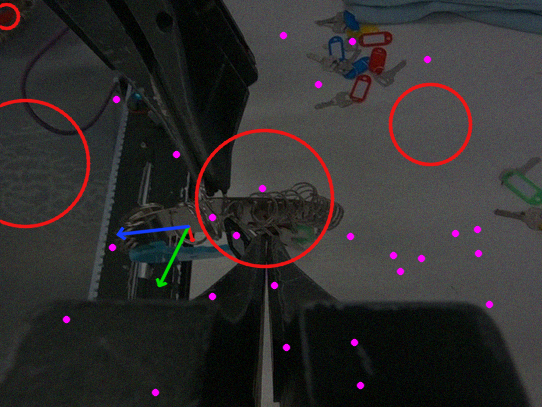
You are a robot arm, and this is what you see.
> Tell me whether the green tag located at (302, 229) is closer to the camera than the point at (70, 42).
yes
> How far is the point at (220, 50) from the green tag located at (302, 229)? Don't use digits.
eleven centimetres
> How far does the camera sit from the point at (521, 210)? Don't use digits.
thirty-seven centimetres
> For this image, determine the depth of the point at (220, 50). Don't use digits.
eighteen centimetres
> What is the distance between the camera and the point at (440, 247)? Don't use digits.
thirty-seven centimetres
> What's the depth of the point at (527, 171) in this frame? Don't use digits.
thirty-eight centimetres
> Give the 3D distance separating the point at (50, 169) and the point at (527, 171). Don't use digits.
sixty-six centimetres
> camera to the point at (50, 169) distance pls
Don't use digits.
fifty-two centimetres
